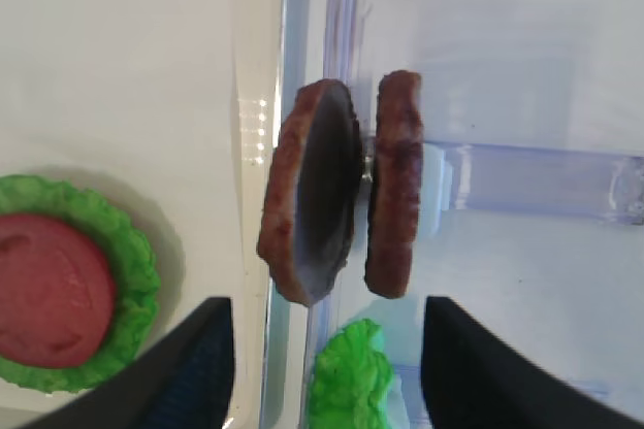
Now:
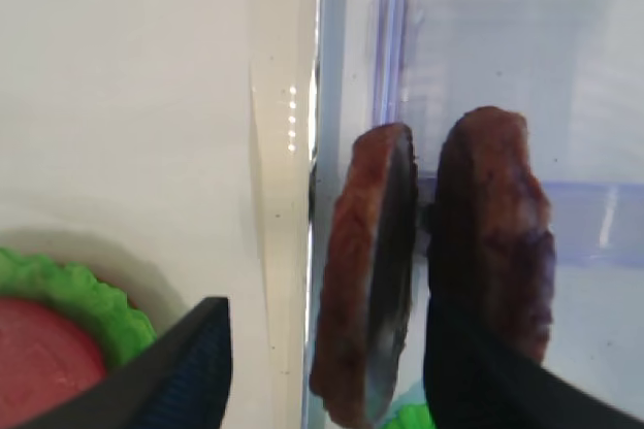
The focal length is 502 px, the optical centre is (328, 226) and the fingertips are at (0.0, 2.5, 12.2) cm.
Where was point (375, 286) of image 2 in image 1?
[305, 183]
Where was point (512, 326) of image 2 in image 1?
[394, 208]
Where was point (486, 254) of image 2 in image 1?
[378, 158]
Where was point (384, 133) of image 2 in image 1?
[321, 83]
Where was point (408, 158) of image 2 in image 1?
[348, 112]
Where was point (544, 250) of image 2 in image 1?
[413, 153]
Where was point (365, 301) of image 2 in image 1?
[295, 187]
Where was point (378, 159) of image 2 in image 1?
[312, 97]
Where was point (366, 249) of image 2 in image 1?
[297, 153]
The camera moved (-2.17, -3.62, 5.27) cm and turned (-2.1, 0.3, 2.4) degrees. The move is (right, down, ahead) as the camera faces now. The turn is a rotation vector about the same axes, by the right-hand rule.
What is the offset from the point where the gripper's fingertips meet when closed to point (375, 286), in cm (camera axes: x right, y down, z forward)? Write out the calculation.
Match in image 1: (305, 183)
Lens distortion: small
With the camera's turn undone = (305, 183) rotated by (2.1, -0.3, -2.4) degrees = (300, 165)
Shift in y = 165 - 286 = -121 px
Pixels from centre = 165 - 226 = -61 px
Depth = (focal length * move down - pixels from centre * move ahead) / shift = (502 * (-3.62) - (-61) * 5.27) / (-121) = (-1817.24 - (-321.47)) / (-121) = -1495.77 / (-121) = 12.4 cm
Right of the camera = (x - centre x) * depth / focal length = (375 - 328) * 12.4 / 502 = 1.2 cm
Down from the camera = (y - centre y) * depth / focal length = (286 - 226) * 12.4 / 502 = 1.5 cm
From the fingertips = (right, down, depth) - fingertips = (1.2, 1.5, 12.4) - (0.0, 2.5, 12.2) = (1.2, -1.0, 0.2) cm
Would the fingertips close on that exact spot? maybe
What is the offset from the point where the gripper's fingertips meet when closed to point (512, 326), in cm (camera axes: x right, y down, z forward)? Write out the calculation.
Match in image 1: (394, 208)
Lens distortion: small
With the camera's turn undone = (394, 208) rotated by (2.1, -0.3, -2.4) degrees = (390, 187)
Shift in y = 187 - 326 = -139 px
Pixels from centre = 187 - 226 = -39 px
Depth = (focal length * move down - pixels from centre * move ahead) / shift = (502 * (-3.62) - (-39) * 5.27) / (-139) = (-1817.24 - (-205.53)) / (-139) = -1611.71 / (-139) = 11.6 cm
Right of the camera = (x - centre x) * depth / focal length = (512 - 328) * 11.6 / 502 = 4.3 cm
Down from the camera = (y - centre y) * depth / focal length = (326 - 226) * 11.6 / 502 = 2.3 cm
From the fingertips = (right, down, depth) - fingertips = (4.3, 2.3, 11.6) - (0.0, 2.5, 12.2) = (4.3, -0.2, -0.6) cm
Would the fingertips close on that exact spot? maybe
